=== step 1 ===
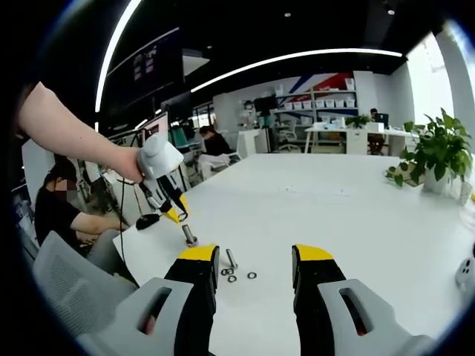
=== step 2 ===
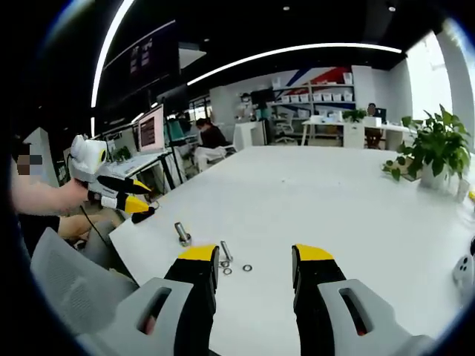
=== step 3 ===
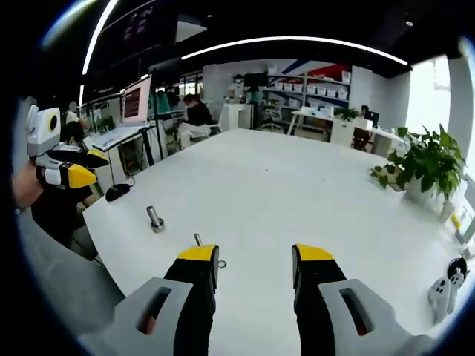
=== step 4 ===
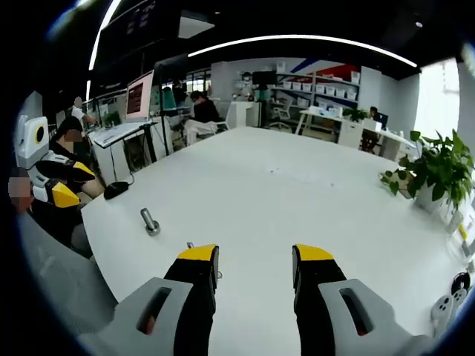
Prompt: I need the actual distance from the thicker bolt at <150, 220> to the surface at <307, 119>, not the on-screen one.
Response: Roughly 4.91 meters.

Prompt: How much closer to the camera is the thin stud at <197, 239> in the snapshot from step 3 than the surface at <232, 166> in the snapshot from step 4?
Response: 0.34 meters.

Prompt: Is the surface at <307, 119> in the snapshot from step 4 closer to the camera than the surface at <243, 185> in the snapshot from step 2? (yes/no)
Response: No.

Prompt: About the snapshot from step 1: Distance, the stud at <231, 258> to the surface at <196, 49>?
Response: Roughly 3.57 meters.

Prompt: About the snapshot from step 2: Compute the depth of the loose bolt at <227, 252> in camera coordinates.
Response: Roughly 0.29 meters.

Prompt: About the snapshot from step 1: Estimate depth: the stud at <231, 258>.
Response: Roughly 0.29 meters.

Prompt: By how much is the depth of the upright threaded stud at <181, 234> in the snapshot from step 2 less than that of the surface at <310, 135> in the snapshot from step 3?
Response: 3.58 meters.

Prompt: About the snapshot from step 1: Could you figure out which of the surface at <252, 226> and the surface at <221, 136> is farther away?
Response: The surface at <221, 136>.

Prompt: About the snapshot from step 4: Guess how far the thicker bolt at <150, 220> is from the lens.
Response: Roughly 0.28 meters.

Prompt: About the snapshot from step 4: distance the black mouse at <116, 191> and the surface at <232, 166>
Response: Roughly 0.45 meters.

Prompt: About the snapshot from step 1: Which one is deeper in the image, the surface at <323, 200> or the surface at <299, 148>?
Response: The surface at <299, 148>.

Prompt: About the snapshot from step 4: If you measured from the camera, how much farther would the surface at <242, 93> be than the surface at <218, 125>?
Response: Roughly 2.62 meters.

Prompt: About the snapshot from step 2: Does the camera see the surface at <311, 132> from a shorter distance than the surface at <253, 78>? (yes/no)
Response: Yes.

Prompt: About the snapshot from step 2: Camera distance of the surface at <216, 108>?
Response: Roughly 6.13 meters.

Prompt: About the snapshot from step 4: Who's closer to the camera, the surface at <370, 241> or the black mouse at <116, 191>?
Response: The surface at <370, 241>.

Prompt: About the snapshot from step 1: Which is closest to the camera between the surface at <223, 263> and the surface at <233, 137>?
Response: The surface at <223, 263>.

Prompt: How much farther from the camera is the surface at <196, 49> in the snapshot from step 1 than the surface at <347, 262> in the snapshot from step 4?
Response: 2.04 meters.

